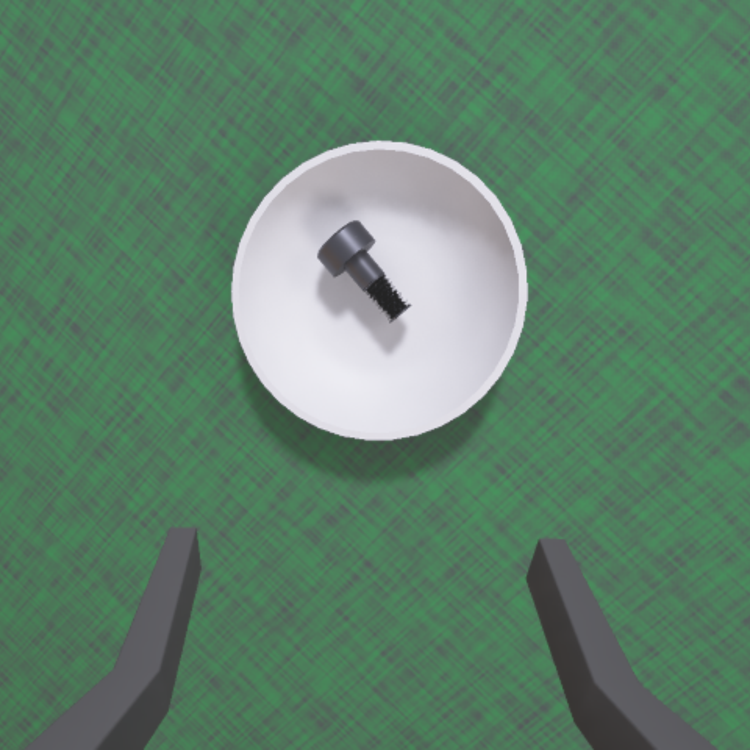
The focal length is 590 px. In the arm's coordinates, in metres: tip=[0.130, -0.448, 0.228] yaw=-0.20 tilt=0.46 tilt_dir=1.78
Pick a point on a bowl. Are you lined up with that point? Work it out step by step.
Bowl: at (342, 328)
Going straight down, the gripper lands at: (405, 412)
Error right in the picture ~ -0.029 m
Error up in the picture ~ 0.033 m
Picture right, in the arm's axes = (cos(yaw), sin(yaw)) = (cos(-0.20), sin(-0.20)) = (0.980, -0.199)
Picture up, in the arm's axes = (-sin(yaw), cos(yaw)) = (0.199, 0.980)
Move = error right * picture right + error up * picture up = -0.029 * (0.980, -0.199) + 0.033 * (0.199, 0.980) = (-0.022, 0.038) m
New position = tip + move = (0.130, -0.448) + (-0.022, 0.038) = (0.108, -0.410) m
Distance to move = sqrt((-0.022)**2 + 0.038**2) = 0.044 m
Lined up (within 0.02 m)? 0.044 >= 0.02, so no
